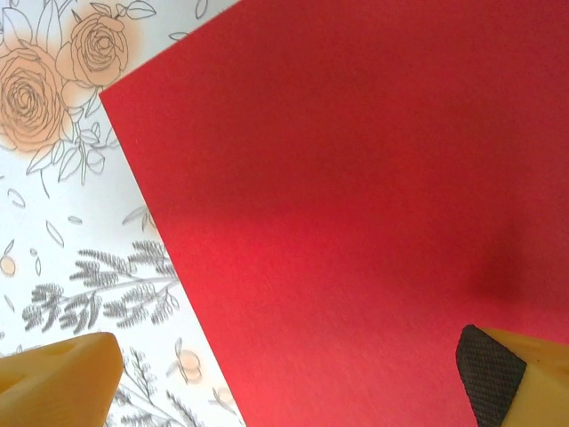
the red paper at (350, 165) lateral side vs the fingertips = right
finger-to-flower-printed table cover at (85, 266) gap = 0.104 metres
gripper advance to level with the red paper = 0.038 metres
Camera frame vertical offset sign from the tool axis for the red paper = up
